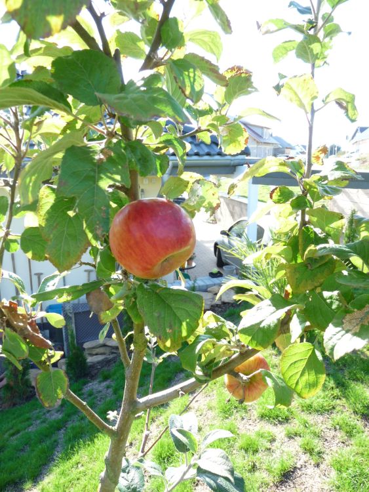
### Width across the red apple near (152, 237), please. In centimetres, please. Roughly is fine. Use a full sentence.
A gripper closing on the red apple near (152, 237) needs an opening of about 8 centimetres.

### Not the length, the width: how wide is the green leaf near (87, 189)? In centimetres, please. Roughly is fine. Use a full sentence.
To fit around the green leaf near (87, 189), the fingers should spread 5 centimetres.

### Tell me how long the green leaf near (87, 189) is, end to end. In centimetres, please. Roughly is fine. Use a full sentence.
The longest visible dimension of the green leaf near (87, 189) is 8 centimetres.

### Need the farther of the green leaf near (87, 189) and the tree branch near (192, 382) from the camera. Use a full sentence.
Between the tree branch near (192, 382) and the green leaf near (87, 189), the one that lies farther from the camera is the tree branch.

